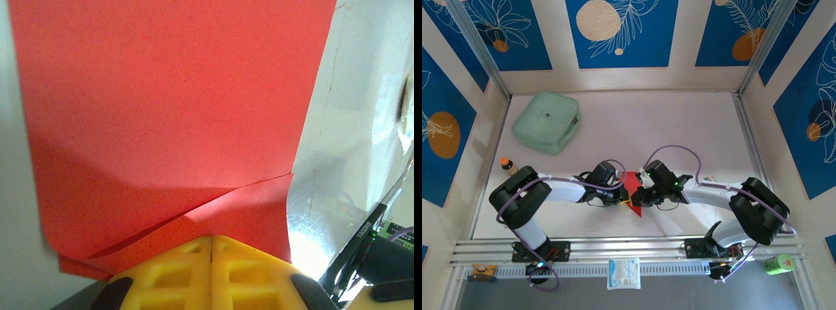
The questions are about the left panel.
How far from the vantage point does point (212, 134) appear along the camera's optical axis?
77 millimetres

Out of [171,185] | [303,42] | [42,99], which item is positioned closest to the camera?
[42,99]

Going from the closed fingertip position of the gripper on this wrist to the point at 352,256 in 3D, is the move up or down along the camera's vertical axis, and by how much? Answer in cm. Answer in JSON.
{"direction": "down", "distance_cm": 9.5}

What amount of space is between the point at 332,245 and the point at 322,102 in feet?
0.620

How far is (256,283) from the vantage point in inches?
2.41

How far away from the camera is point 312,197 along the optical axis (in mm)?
162

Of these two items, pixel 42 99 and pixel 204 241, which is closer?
pixel 42 99

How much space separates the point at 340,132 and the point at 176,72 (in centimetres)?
13.1

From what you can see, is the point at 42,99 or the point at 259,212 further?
the point at 259,212

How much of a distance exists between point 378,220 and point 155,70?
0.440m

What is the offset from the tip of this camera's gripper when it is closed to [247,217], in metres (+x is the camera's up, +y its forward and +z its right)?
(0.009, 0.013, 0.015)

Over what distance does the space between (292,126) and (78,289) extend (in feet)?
0.315

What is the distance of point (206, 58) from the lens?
0.221ft

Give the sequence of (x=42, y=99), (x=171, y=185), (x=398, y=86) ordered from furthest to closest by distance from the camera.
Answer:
(x=398, y=86) → (x=171, y=185) → (x=42, y=99)

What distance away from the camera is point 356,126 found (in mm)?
177

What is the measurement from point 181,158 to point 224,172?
21 mm

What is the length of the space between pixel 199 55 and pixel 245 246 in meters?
0.058

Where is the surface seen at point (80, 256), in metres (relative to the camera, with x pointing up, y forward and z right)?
(-0.024, 0.059, -0.030)

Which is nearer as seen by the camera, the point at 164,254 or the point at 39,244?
the point at 39,244

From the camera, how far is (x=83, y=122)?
1.99 inches

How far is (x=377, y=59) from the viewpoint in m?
0.162

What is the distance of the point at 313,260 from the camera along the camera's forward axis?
221 mm

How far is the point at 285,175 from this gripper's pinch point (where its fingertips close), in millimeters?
50

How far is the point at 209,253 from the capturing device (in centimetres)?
7.7

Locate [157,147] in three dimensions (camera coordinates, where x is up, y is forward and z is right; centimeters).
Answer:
(0.2, 6.5, -1.3)

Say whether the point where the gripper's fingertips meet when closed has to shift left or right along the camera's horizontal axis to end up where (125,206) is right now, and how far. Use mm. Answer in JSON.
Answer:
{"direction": "left", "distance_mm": 22}

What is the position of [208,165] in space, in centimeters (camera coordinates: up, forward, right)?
(-0.3, 8.1, 0.0)
